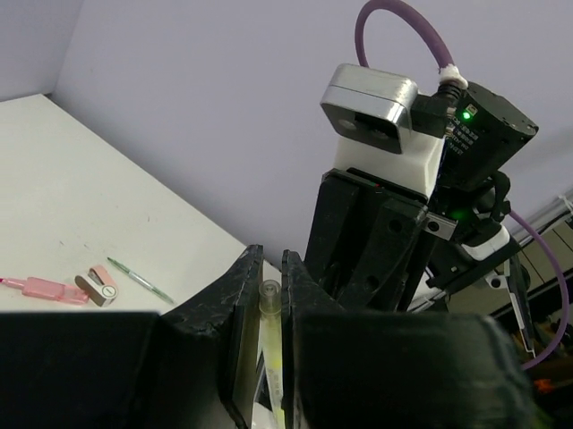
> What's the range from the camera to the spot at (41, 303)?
492 millimeters
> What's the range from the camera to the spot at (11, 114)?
678 millimeters
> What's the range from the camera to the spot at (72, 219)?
611 millimeters
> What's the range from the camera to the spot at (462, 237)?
301 millimeters
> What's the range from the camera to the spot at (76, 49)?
753 millimeters
